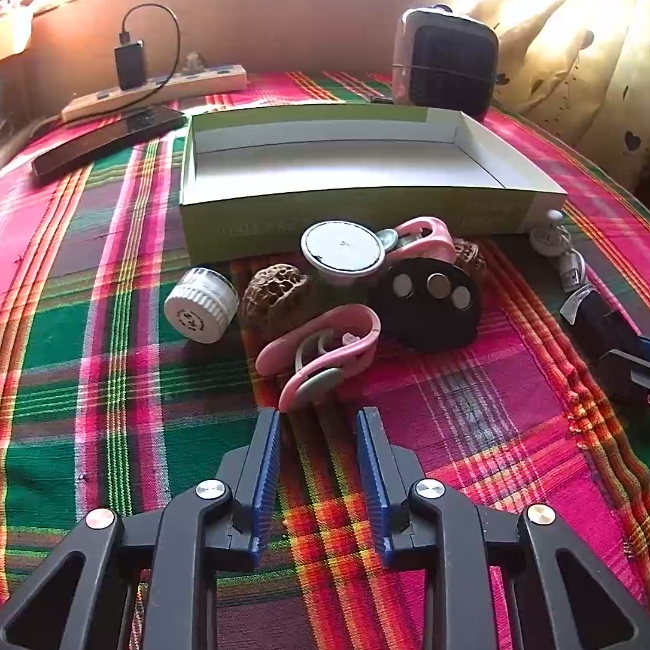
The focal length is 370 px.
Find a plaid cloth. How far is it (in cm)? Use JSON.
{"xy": [46, 394], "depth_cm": 12.8}
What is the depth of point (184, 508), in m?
0.07
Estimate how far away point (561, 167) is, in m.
0.33
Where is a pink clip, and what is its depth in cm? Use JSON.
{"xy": [352, 327], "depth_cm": 14.1}
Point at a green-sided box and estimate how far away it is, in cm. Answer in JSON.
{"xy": [263, 173], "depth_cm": 24.2}
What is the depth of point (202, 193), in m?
0.22
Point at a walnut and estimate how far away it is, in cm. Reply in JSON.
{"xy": [276, 303], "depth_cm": 13.4}
